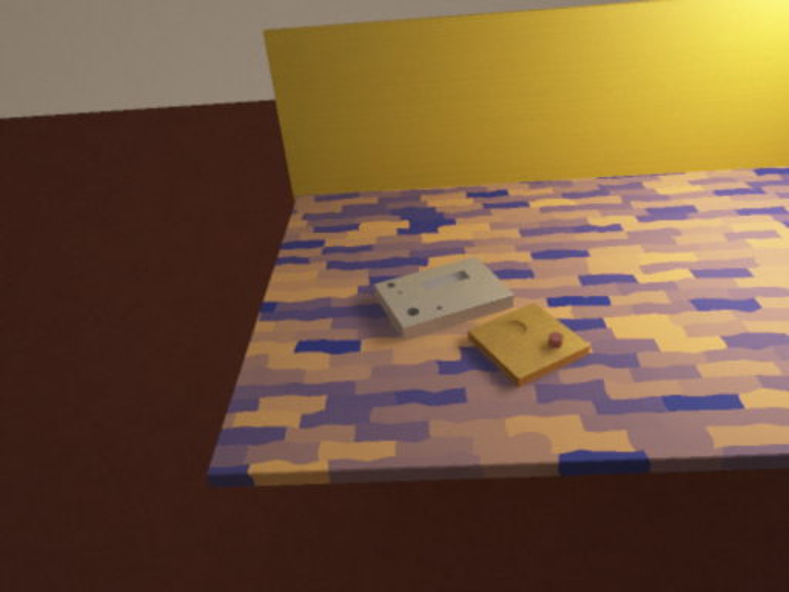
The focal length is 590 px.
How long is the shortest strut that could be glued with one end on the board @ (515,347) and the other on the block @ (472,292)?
1.1 inches.
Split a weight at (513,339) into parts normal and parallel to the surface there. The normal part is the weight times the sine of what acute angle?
83°.
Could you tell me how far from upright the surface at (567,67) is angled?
0°.
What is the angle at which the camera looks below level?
36°.
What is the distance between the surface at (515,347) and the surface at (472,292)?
6.1 inches.
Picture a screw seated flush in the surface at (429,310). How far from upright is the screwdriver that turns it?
2°.
